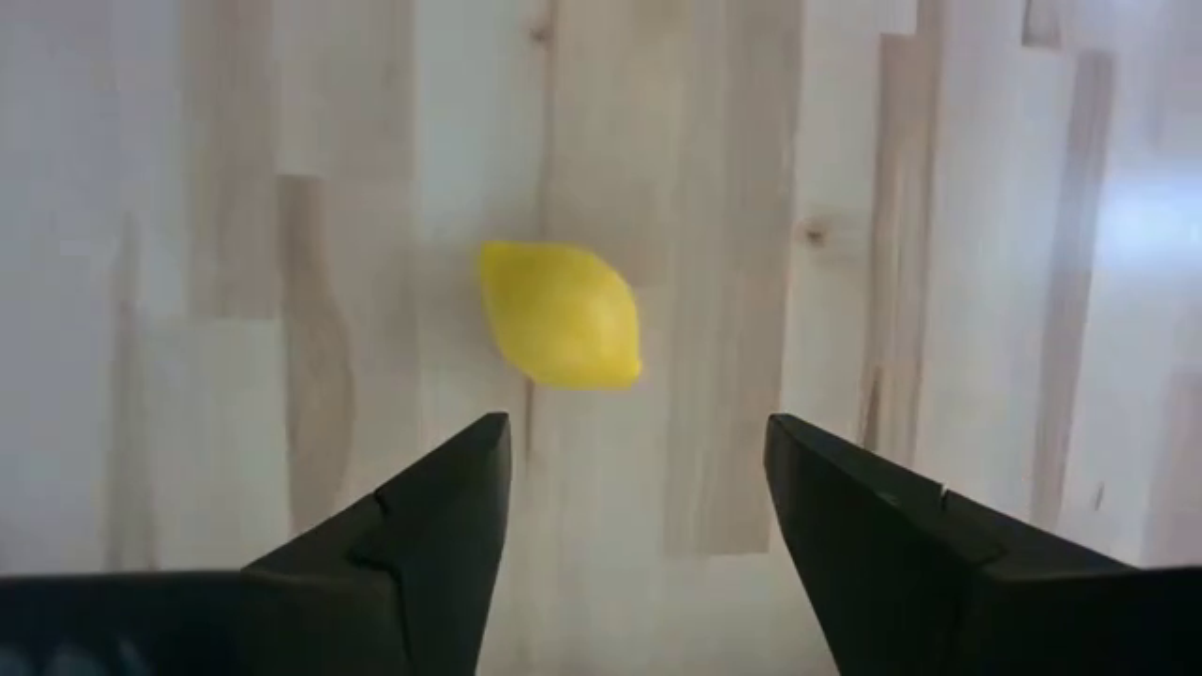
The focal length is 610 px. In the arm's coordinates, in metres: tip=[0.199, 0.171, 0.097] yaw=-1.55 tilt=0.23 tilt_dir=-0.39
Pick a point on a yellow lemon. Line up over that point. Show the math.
Yellow lemon: pixel (556, 293)
Going straight down, the gripper lands at: (608, 361)
Offset right in the image ≈ -0.016 m
Offset up in the image ≈ 0.020 m
Image right, in the arm's axes = (cos(yaw), sin(yaw)) = (cos(-1.55), sin(-1.55)) = (0.021, -1.000)
Image up, in the arm's axes = (-sin(yaw), cos(yaw)) = (1.000, 0.021)
Move = offset right * image right + offset up * image up = -0.016 * (0.021, -1.000) + 0.020 * (1.000, 0.021) = (0.020, 0.016) m
Goal = tip + move = (0.199, 0.171) + (0.020, 0.016) = (0.219, 0.187) m
Distance to move = sqrt(0.020^2 + 0.016^2) = 0.026 m
Lined up before the move (within 0.02 m)? 0.026 >= 0.02, so no
